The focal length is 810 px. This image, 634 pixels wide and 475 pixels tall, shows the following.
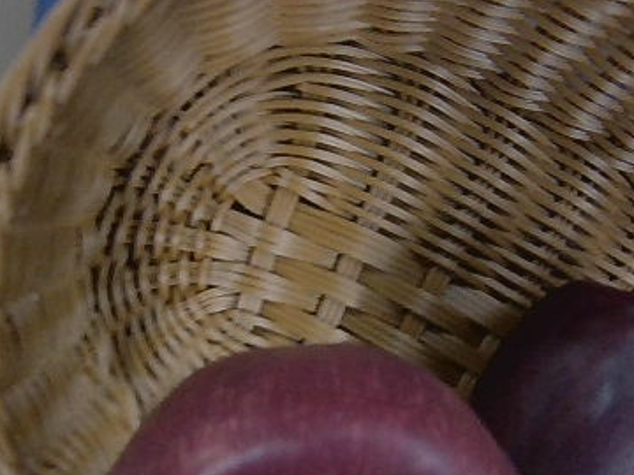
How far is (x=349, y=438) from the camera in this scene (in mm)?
125

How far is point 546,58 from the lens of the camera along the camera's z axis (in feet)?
0.889

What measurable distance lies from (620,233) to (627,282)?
0.73 inches

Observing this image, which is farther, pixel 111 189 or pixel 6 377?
pixel 111 189

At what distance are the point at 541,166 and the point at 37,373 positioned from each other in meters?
0.187

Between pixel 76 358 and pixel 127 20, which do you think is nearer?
pixel 127 20

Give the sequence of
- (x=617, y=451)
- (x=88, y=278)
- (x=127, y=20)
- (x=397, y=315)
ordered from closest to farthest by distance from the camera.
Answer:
(x=127, y=20), (x=617, y=451), (x=88, y=278), (x=397, y=315)

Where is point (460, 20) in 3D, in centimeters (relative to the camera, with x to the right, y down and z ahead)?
(4.5, -6.8, 26.5)

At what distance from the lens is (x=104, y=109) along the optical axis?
236 mm

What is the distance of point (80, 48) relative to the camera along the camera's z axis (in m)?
0.205

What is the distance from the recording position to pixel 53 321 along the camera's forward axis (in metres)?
0.245

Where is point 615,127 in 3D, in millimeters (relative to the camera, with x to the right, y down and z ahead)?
(101, -37, 290)

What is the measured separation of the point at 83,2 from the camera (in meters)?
0.205

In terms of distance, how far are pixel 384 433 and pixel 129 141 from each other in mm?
165

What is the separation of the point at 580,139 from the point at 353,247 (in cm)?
9.1

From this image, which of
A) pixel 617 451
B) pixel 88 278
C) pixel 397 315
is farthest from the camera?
pixel 397 315

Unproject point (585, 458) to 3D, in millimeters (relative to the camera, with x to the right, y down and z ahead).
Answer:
(79, 66, 244)

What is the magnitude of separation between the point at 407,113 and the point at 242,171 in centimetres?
6.0

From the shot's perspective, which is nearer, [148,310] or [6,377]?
[6,377]

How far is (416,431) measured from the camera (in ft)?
0.416

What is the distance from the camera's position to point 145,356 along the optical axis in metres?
0.274

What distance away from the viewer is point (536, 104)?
0.292 m

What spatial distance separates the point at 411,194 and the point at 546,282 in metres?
0.062
